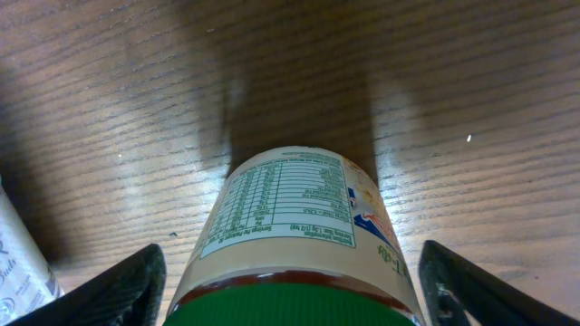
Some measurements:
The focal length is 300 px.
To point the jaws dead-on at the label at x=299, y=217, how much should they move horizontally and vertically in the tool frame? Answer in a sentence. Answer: Move the gripper 0.3 cm to the right and 2.8 cm up.
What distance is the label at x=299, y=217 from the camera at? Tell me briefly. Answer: 7.4 cm from the camera.
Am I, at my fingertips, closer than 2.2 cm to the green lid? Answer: no
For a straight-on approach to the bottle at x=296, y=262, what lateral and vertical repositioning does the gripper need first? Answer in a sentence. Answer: Go 0.2 cm to the right and 2.6 cm up.
